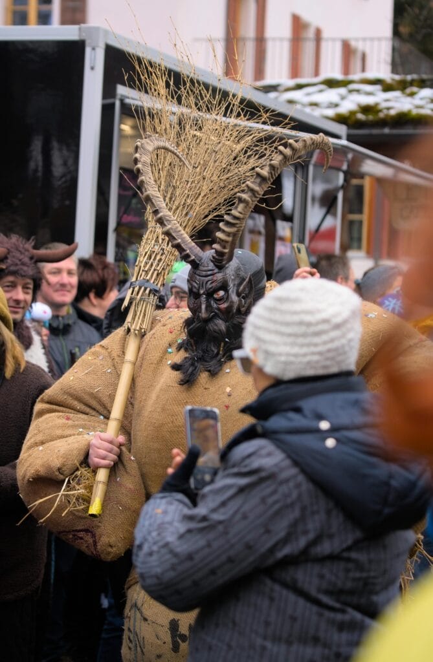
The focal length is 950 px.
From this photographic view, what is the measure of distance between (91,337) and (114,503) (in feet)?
8.55

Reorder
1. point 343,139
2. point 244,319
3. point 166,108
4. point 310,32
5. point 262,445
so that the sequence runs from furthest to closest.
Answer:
point 310,32, point 343,139, point 166,108, point 244,319, point 262,445

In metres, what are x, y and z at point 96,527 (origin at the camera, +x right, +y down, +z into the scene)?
(-0.37, 0.60, 2.90)

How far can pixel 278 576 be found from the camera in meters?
1.85

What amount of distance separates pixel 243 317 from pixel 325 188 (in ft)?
22.9

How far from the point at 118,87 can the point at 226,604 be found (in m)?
4.42

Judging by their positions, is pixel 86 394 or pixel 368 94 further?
pixel 368 94

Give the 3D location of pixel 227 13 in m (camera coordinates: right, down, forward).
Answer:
(0.23, -6.54, 19.53)

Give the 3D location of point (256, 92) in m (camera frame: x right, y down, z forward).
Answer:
(0.28, -1.67, 6.62)

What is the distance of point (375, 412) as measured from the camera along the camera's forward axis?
5.73 feet

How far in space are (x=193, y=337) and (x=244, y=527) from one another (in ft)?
3.97

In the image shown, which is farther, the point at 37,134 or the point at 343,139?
the point at 343,139

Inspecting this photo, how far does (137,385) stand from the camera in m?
3.08

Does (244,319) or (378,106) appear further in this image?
(378,106)

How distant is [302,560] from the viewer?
6.03ft

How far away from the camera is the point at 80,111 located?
19.9 feet

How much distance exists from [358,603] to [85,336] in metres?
3.72

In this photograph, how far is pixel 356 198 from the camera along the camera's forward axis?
2283cm

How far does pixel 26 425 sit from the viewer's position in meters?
3.62

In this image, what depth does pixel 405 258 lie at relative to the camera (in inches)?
58.2

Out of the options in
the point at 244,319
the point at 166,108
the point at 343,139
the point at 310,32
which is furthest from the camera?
the point at 310,32

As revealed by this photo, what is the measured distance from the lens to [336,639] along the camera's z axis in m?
1.86

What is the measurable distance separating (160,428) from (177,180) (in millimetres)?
1008
